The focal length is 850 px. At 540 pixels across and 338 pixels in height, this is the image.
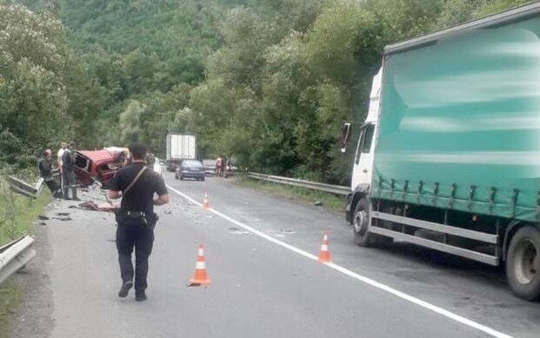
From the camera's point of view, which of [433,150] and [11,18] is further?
[11,18]

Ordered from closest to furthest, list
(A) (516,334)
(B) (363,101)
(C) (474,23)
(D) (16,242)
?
(A) (516,334) → (D) (16,242) → (C) (474,23) → (B) (363,101)

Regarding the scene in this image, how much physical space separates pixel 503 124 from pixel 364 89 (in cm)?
1873

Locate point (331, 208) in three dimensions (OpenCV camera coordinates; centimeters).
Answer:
(215, 136, 2970)

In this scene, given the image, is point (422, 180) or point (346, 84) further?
point (346, 84)

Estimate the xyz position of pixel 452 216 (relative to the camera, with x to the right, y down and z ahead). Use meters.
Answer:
(2.95, 0.77, 13.81)

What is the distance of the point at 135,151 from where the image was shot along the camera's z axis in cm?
1006

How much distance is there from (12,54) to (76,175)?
14.5 m

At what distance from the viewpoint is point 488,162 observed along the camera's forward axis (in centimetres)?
1217

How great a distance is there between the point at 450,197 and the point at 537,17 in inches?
127

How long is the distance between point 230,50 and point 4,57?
1567cm

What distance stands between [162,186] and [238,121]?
42.4m

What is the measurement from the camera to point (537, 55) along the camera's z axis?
36.7ft

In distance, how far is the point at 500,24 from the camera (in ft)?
40.0

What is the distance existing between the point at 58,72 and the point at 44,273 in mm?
37883

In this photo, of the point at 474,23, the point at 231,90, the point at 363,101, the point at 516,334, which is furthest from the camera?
the point at 231,90

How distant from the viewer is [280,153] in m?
45.7

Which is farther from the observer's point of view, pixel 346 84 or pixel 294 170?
pixel 294 170

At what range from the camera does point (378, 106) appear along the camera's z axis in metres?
17.4

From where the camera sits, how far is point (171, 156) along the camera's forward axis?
226 ft

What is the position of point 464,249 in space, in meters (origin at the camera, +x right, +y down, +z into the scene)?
(2.95, 1.23, 12.95)

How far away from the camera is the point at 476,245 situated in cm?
1328

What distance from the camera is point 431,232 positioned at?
15.0 m
